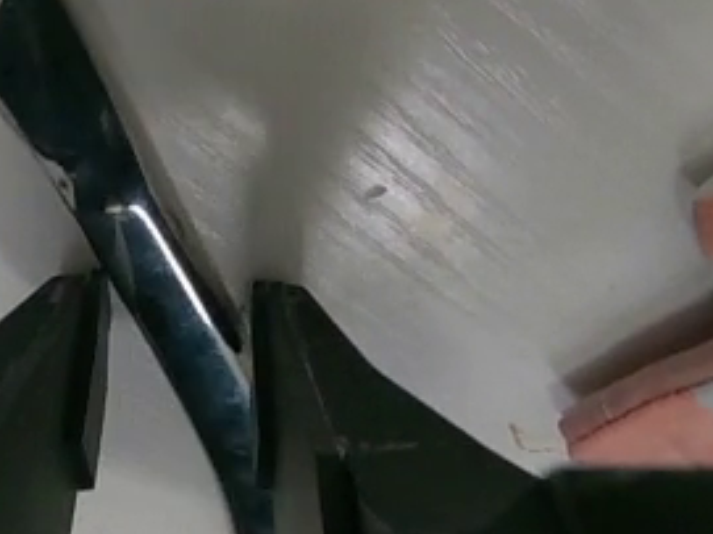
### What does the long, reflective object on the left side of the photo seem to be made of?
It seems to be made of polished metal.

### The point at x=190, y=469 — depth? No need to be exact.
The camera is 177 mm from the point at x=190, y=469.

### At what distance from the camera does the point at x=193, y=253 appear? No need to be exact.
Depth: 141 mm.

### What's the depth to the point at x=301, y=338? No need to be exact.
About 118 mm.

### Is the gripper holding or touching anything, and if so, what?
A long, shiny object lies between the gripper's jaws and appears to be touching the right jaw.

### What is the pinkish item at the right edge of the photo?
It appears to be a soft pink item with a stitched edge, although only part of it is visible.

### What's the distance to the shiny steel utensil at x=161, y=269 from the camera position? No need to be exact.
Roughly 140 mm.

